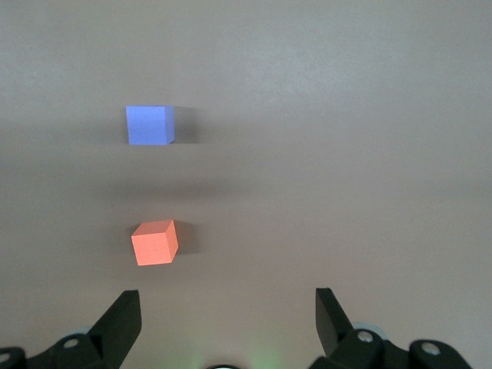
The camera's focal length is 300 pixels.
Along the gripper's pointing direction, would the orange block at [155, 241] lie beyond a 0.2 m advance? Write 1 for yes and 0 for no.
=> 1
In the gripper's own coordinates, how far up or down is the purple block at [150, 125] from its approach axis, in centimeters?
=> 11.8 cm up
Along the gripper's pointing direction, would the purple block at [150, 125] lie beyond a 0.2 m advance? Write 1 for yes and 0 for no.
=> 1
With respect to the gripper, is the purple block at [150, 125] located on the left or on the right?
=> left
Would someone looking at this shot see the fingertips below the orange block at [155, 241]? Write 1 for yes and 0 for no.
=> 1
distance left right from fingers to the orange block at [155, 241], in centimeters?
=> 14.8 cm left
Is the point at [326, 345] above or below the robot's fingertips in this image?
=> below
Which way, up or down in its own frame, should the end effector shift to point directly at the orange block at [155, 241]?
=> down
